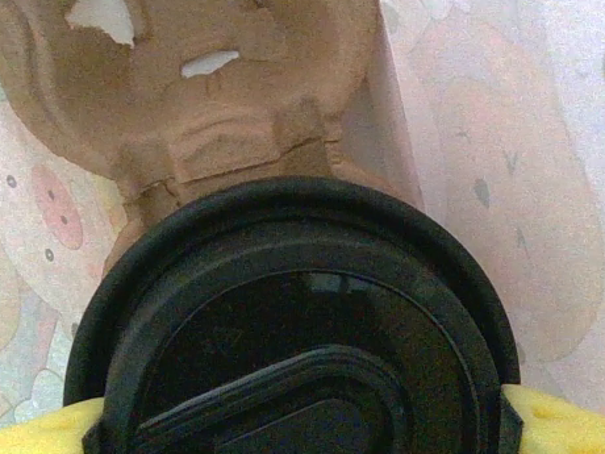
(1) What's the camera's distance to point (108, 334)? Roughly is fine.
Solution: 9cm.
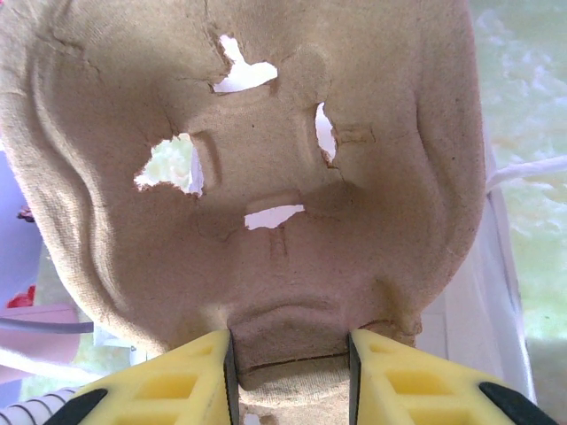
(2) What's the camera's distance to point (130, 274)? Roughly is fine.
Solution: 9cm.
